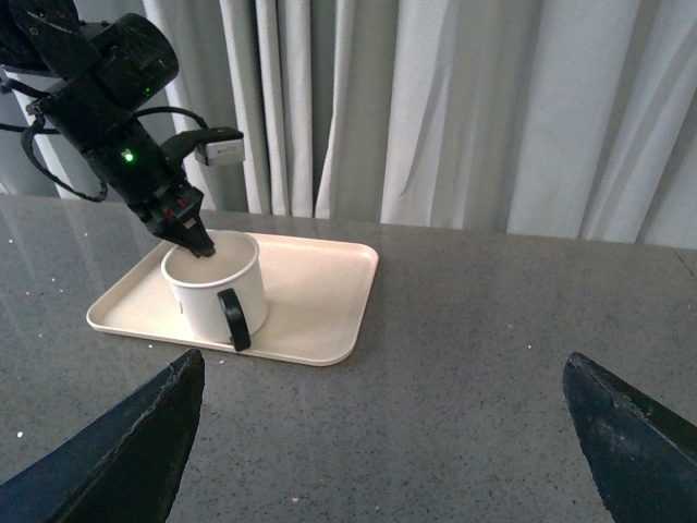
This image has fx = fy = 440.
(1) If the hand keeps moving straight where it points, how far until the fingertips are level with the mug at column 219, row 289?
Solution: About 26.3 centimeters.
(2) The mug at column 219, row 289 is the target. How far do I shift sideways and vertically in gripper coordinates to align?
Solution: Shift 12.9 centimeters to the left and 15.1 centimeters down.
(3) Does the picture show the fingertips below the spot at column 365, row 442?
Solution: No.
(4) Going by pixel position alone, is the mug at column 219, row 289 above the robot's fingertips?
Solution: Yes.
